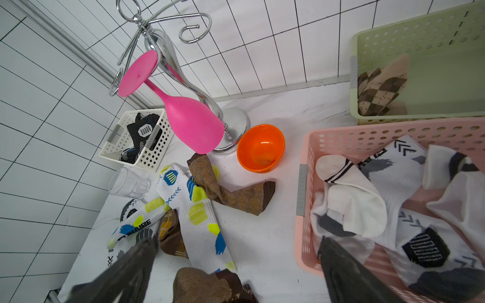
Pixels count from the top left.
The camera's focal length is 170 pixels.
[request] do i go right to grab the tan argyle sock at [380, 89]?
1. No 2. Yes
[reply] 2.
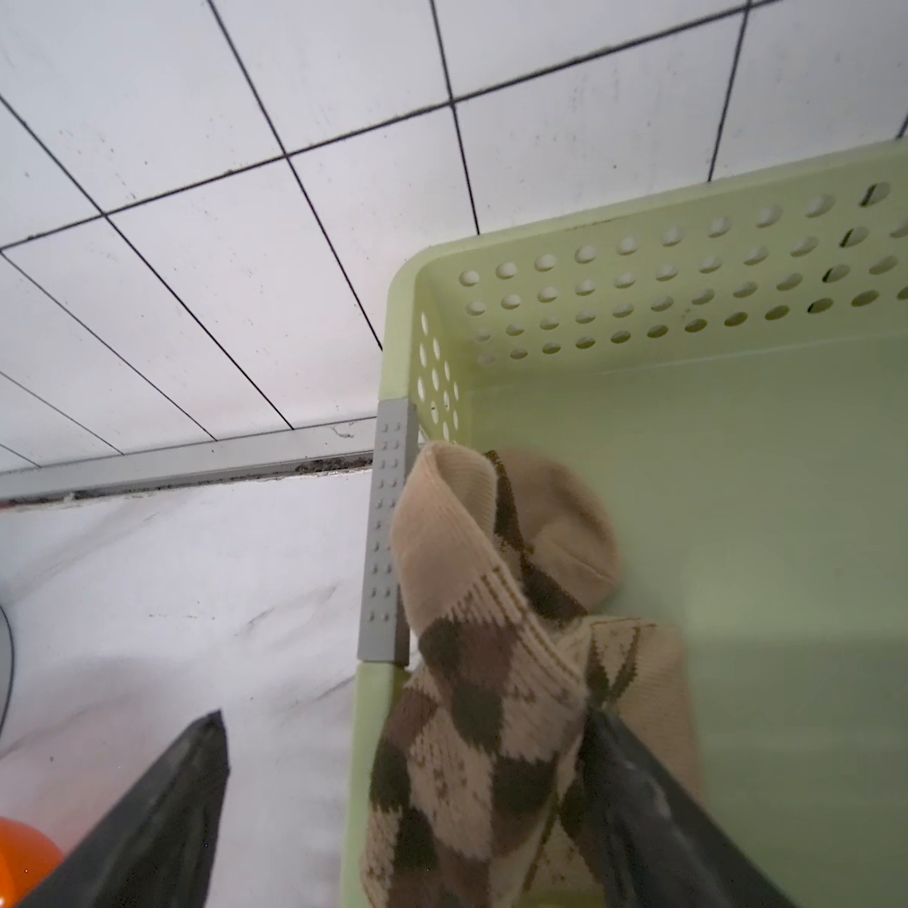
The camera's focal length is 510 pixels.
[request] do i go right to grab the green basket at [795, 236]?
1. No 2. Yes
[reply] 2.
